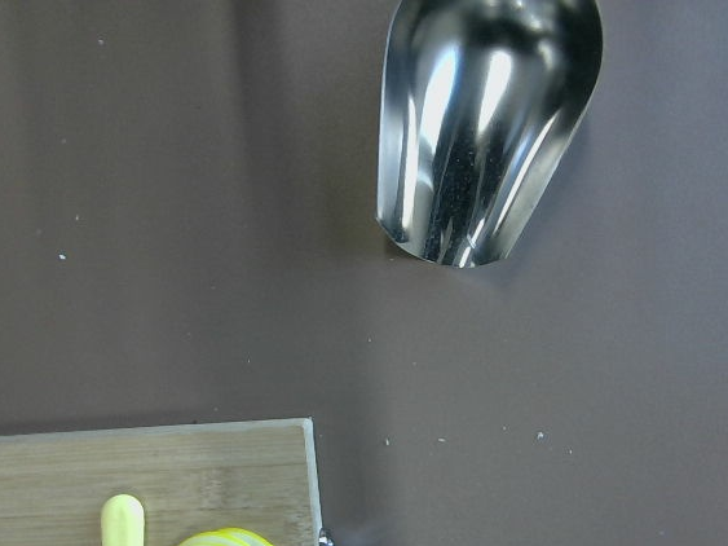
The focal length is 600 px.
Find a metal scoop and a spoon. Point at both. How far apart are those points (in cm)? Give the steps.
Metal scoop: at (492, 78), depth ≈ 28.2 cm
Spoon: at (123, 516), depth ≈ 31.1 cm
Difference in the image plane ≈ 28.7 cm
Depth difference = 31.1 - 28.2 = 2.9 cm
Distance = sqrt(difference in the image plane^2 + depth difference^2) = sqrt(28.7^2 + 2.9^2) = 28.8 cm
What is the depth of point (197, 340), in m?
0.329
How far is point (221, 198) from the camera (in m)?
0.324
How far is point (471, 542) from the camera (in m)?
0.323
